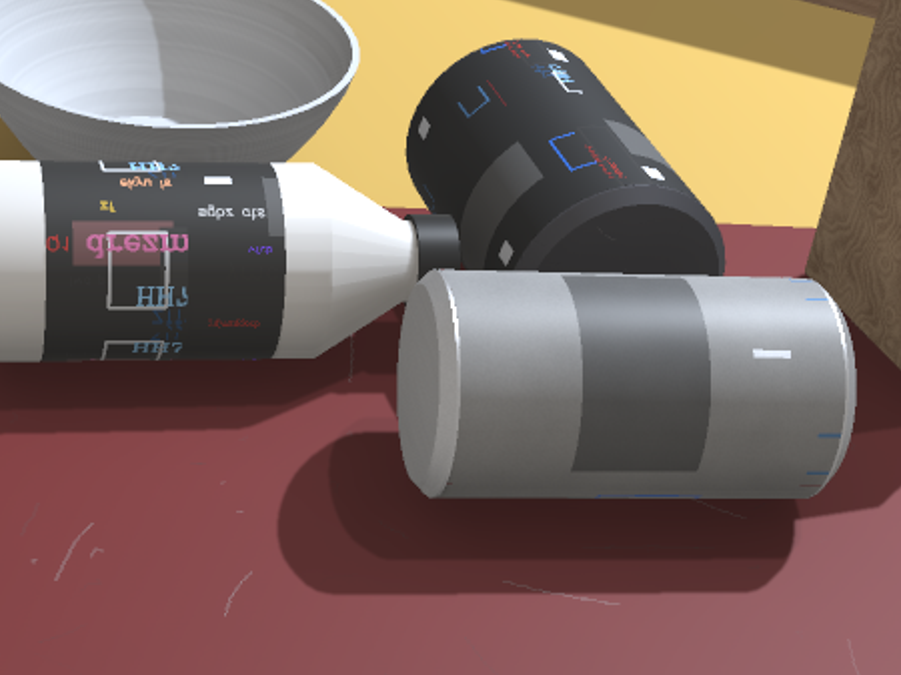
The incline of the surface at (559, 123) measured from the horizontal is 14°.
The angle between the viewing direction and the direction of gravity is 57°.
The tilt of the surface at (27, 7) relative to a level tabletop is 65°.
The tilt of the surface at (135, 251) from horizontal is 53°.
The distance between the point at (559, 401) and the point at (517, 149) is 11cm.
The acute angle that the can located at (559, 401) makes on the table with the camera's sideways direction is 10°.
